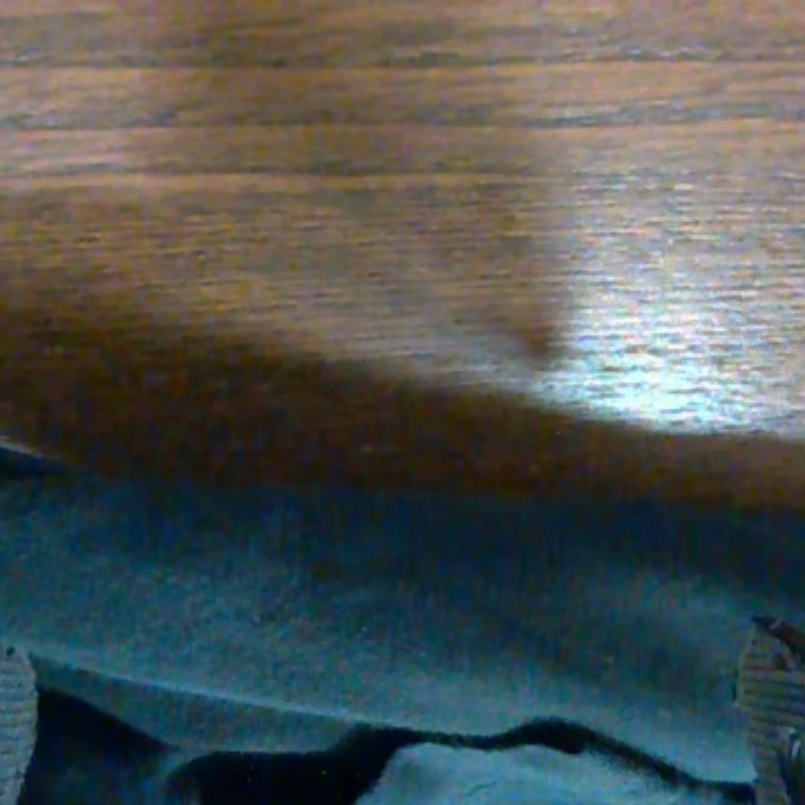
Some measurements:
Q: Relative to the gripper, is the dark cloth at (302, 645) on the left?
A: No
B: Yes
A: B
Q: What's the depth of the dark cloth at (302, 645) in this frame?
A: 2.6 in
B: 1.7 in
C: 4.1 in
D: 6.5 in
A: C
